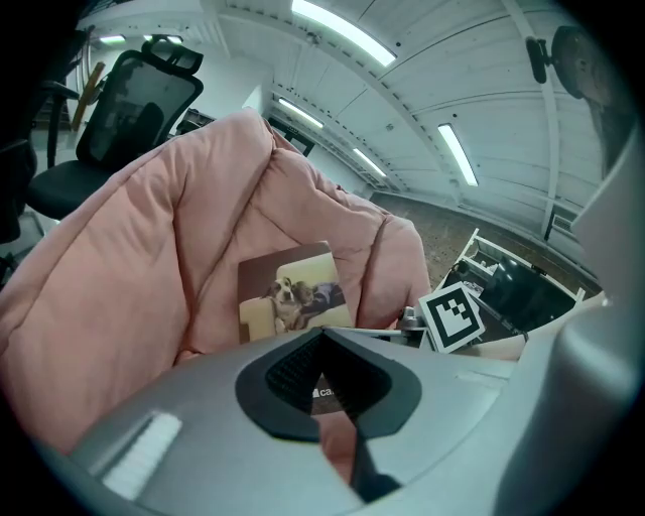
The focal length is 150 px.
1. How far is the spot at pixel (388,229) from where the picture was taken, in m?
0.455m.
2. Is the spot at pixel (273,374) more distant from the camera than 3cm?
Yes.
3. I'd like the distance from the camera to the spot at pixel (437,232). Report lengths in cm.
327.2cm.
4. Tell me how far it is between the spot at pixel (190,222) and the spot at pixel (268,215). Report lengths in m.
0.151m.
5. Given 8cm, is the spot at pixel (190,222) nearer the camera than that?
No.
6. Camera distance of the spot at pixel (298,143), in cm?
438.9cm.
